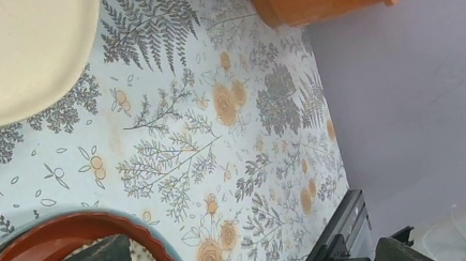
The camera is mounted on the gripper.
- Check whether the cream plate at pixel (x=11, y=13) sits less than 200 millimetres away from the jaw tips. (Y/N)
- Y
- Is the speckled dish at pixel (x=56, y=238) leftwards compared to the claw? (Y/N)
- Y
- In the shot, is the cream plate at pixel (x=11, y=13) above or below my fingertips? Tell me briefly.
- The cream plate at pixel (x=11, y=13) appears above the fingertips in the shot.
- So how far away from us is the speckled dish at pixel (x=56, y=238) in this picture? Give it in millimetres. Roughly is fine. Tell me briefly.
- 231 millimetres from the camera.
